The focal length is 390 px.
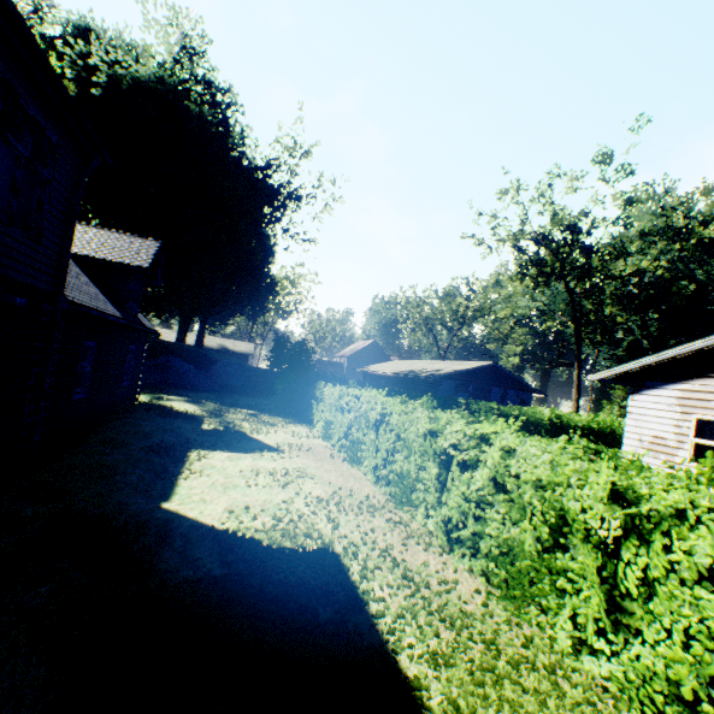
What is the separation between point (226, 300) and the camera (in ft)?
200

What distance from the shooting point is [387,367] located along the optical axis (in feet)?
152

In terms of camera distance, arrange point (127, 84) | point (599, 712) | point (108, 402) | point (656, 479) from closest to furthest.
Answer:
1. point (599, 712)
2. point (656, 479)
3. point (108, 402)
4. point (127, 84)

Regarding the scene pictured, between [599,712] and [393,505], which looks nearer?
[599,712]

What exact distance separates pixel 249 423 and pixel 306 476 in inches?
310

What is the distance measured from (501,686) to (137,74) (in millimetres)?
39789

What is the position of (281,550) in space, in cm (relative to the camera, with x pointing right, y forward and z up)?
(-117, 588, -298)

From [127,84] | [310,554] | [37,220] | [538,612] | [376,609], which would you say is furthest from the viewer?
[127,84]

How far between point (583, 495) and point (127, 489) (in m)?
7.63

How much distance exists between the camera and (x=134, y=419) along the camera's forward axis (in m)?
13.7

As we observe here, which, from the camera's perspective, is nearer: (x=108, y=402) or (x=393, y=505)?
(x=393, y=505)

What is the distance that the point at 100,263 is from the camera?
44.9 feet

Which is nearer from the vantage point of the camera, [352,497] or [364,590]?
[364,590]

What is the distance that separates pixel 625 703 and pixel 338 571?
3.44m

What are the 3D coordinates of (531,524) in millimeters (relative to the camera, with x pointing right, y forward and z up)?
(2372, 5237, -2282)

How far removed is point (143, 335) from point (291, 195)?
61.0ft

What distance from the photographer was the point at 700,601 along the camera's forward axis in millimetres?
3357

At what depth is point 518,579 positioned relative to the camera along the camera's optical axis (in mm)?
5451

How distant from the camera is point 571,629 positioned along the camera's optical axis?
4546 millimetres

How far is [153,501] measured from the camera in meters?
6.99

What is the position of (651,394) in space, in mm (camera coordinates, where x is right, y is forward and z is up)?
(10212, 13416, -1310)

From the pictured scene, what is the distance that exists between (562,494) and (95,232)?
682 inches

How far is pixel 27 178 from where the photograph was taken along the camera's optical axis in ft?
26.7
